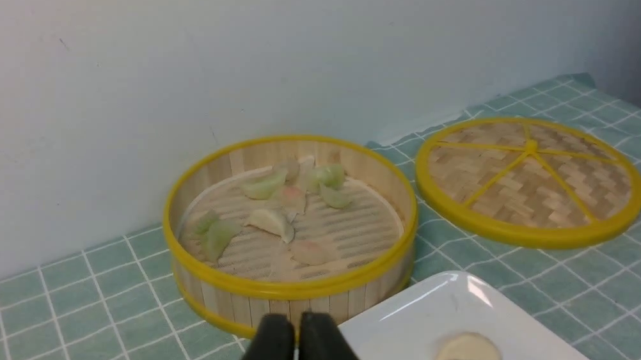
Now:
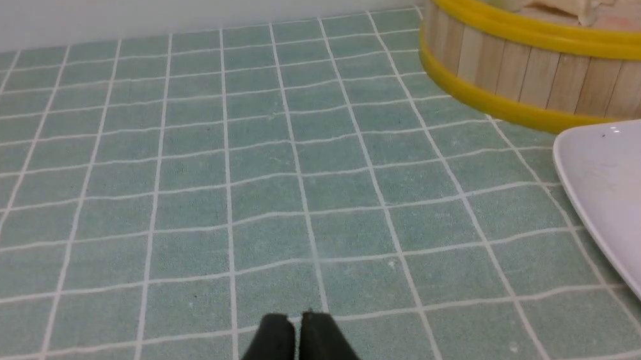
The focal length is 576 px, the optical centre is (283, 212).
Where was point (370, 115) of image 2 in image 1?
[145, 359]
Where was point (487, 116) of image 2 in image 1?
[233, 336]
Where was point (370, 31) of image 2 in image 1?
[130, 259]
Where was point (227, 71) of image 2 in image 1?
[8, 336]
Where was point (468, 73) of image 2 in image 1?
[212, 308]
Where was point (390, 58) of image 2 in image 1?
[152, 288]
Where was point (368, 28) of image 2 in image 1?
[129, 256]
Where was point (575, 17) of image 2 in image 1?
[279, 236]
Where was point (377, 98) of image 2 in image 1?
[148, 337]
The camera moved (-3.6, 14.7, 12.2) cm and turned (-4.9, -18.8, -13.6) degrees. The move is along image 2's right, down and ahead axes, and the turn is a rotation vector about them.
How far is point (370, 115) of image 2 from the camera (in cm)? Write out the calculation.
Match in image 1: (145, 359)
Lens distortion: small
Without the rotation = (145, 359) rotated by (4.9, 18.8, 13.6) degrees = (312, 291)
Shift in y = 291 - 115 = 176 px
Pixels from centre = 291 - 212 = 79 px
Depth = (focal length * move down - pixels from centre * move ahead) / shift = (576 * 14.7 - 79 * 12.2) / 176 = (8467.2 - 963.8) / 176 = 7503.4 / 176 = 42.6 cm
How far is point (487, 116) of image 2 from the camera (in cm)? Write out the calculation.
Match in image 1: (233, 336)
Lens distortion: small
Without the rotation = (233, 336) rotated by (4.9, 18.8, 13.6) degrees = (400, 294)
Shift in y = 294 - 116 = 178 px
Pixels from centre = 294 - 212 = 82 px
Depth = (focal length * move down - pixels from centre * move ahead) / shift = (576 * 14.7 - 82 * 12.2) / 178 = (8467.2 - 1000.4) / 178 = 7466.8 / 178 = 41.9 cm
